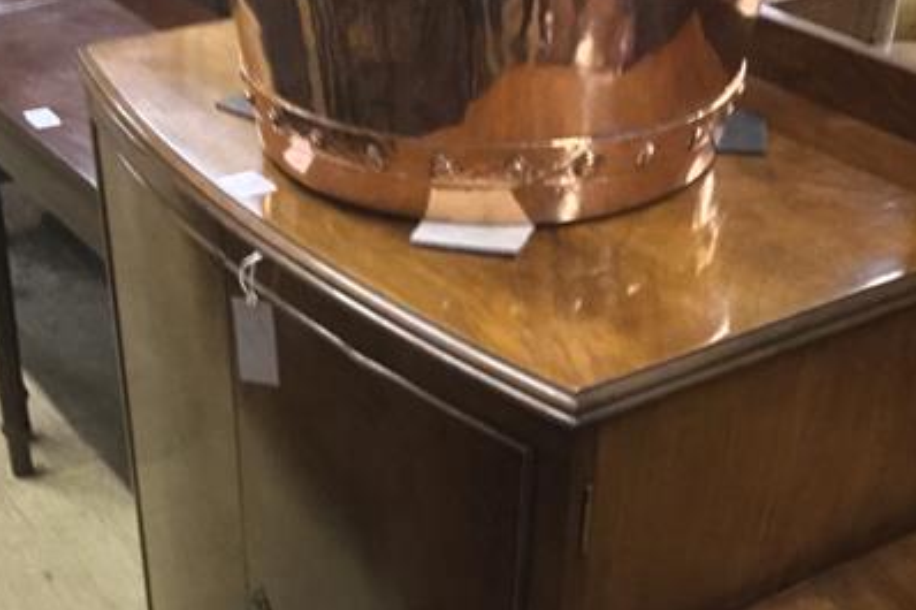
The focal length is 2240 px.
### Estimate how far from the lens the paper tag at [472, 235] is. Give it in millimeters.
~1849 millimeters

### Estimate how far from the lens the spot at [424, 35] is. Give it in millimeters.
~1734 millimeters

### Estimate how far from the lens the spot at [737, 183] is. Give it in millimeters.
~1947 millimeters

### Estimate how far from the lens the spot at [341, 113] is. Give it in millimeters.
~1831 millimeters

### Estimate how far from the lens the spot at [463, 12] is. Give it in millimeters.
~1718 millimeters

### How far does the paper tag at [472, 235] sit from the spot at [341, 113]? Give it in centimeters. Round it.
~15 centimeters

